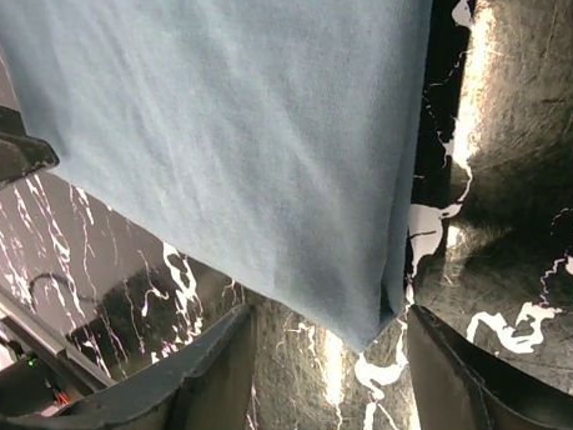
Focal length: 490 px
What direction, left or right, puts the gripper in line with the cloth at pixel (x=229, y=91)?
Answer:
Left.
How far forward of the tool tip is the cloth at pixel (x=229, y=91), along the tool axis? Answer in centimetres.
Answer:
Around 6.7 centimetres.
